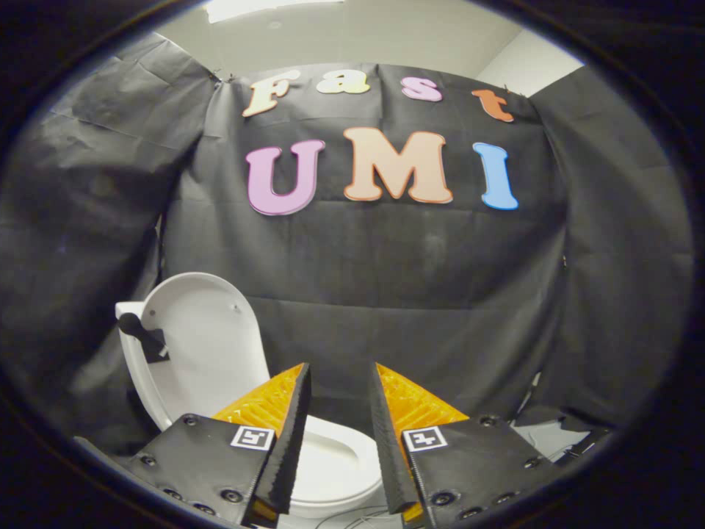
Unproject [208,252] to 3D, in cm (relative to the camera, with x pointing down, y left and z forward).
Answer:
(-5.6, 52.8, 77.0)

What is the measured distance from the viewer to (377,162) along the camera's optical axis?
0.72 meters

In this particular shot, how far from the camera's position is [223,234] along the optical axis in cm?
78.2

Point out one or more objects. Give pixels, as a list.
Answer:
- bright light panel [261,2]
- toilet lid [203,345]
- bracket [139,335]
- pale ceiling [350,37]
- pale floor [551,439]
- white toilet seat [336,455]

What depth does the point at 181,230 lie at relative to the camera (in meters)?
0.75

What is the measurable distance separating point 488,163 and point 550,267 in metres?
0.52

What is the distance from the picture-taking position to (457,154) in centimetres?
71.8

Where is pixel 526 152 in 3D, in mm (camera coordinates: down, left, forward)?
(-556, -737, 709)

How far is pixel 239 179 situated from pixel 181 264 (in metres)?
0.43

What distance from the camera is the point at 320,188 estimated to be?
0.74 m

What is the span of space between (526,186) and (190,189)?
52.24 inches

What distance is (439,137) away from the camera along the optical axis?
2.327 feet

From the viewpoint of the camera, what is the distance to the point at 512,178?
0.71 m

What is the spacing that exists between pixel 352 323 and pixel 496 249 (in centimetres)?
56.9

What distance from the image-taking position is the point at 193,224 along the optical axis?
2.497ft
